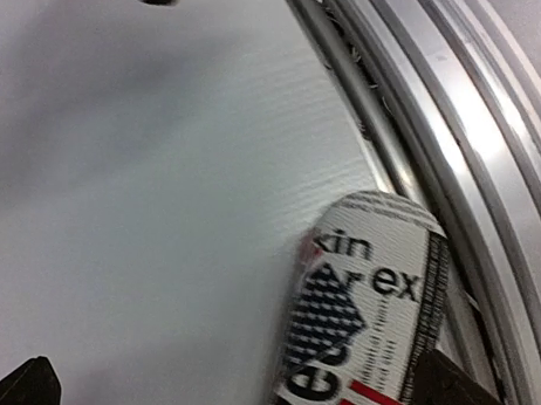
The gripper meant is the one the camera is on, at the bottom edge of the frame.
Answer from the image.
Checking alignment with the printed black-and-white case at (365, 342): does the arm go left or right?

Right.

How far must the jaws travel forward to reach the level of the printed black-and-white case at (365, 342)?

About 0.030 meters.

